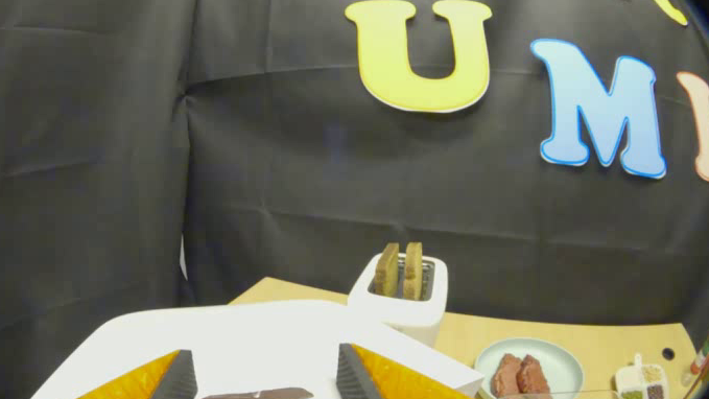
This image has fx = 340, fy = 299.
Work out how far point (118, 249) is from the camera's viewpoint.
691 mm
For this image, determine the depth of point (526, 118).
634 mm
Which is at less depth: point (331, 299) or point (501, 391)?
point (501, 391)
